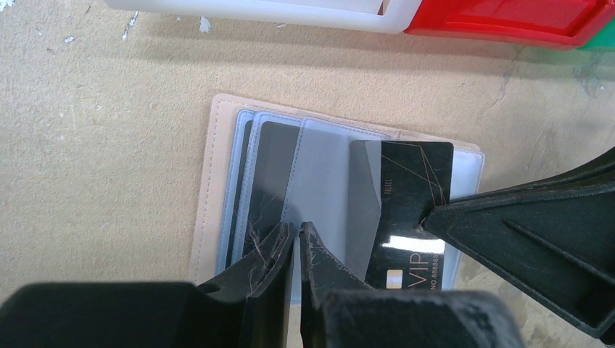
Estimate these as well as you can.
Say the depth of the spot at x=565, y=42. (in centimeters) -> Approximately 17.2cm.
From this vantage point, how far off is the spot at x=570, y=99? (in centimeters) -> Its depth is about 22.6cm.
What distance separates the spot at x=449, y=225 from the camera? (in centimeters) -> The camera is 15.7cm from the spot at x=449, y=225.
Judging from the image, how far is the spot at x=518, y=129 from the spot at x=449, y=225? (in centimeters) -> Just about 10.8cm.
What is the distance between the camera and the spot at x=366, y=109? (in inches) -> Somewhere near 6.8in.
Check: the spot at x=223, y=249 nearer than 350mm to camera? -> yes
